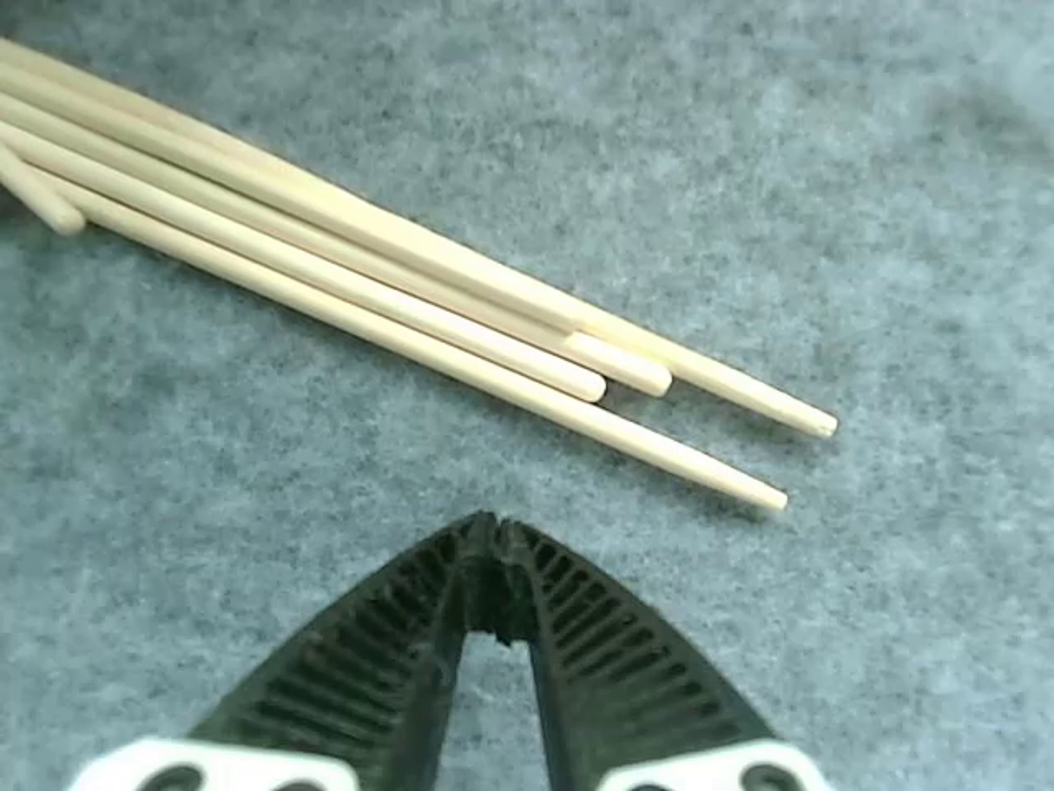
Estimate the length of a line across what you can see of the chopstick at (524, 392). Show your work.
Real span ≈ 15.1 cm
Edges: (59, 190), (784, 505)
Span in pixels = √((784 − 59)² + (505 − 190)²) = 790 px
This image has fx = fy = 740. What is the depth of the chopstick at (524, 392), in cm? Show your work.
Depth = focal length × real span / span in pixels = 740 × 15.1 / 790 = 14.1 cm
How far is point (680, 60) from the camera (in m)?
0.155
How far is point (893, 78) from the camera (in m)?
0.156
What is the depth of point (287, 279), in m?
0.143
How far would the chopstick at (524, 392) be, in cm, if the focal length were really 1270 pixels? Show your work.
Depth = focal length × real span / span in pixels = 1270 × 15.1 / 790 = 24.3 cm
